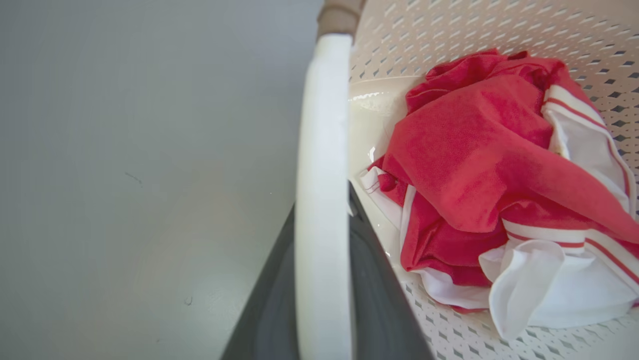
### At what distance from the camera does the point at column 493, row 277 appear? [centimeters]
Its depth is about 14.7cm.

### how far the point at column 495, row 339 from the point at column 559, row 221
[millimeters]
That's roughly 79mm.

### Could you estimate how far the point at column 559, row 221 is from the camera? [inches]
5.3in, roughly.

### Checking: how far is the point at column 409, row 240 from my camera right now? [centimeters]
I'd say 17.1cm.

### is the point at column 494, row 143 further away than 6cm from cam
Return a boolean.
True

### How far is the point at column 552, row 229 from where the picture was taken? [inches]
5.3in, roughly.

